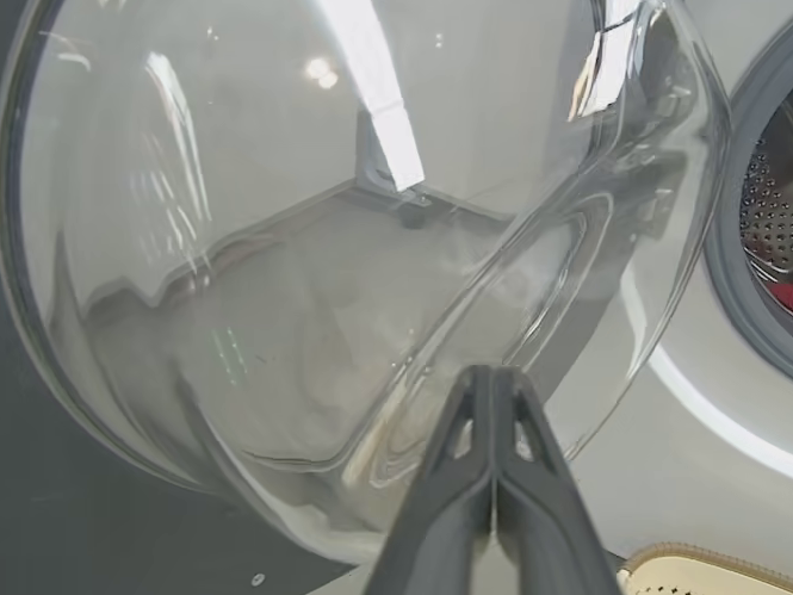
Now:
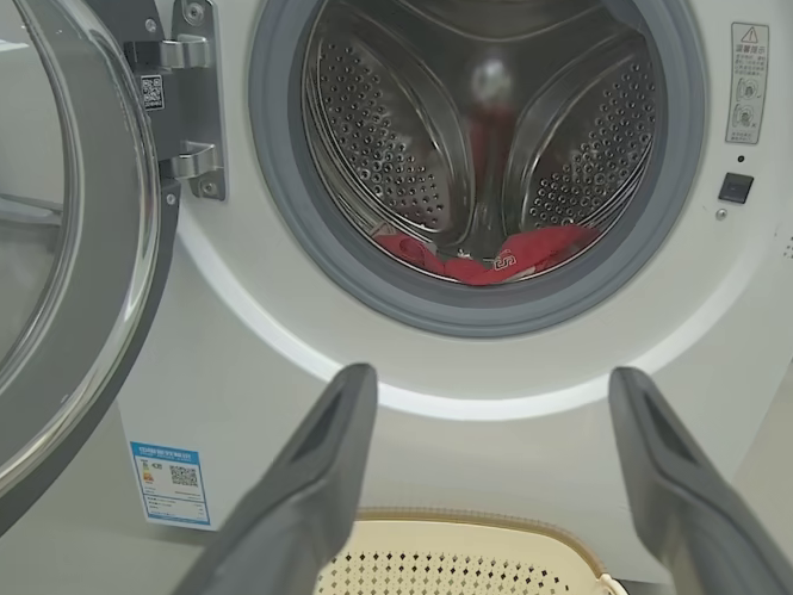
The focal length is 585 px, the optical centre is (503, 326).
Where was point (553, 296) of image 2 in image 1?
out of view
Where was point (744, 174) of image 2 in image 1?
out of view
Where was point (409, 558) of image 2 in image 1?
out of view
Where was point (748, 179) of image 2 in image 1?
out of view
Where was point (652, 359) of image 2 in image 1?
out of view
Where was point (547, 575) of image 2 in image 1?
out of view
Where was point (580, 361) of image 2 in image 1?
out of view
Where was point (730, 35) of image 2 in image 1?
out of view
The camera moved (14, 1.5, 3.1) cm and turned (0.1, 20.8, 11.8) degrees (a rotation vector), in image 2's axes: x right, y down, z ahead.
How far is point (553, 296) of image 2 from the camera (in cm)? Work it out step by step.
Match in image 1: out of view, so can't triangulate
Depth by eye ≈ 47.7 cm
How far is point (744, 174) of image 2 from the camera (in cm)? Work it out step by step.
Match in image 1: out of view, so can't triangulate
Depth by eye ≈ 42.9 cm
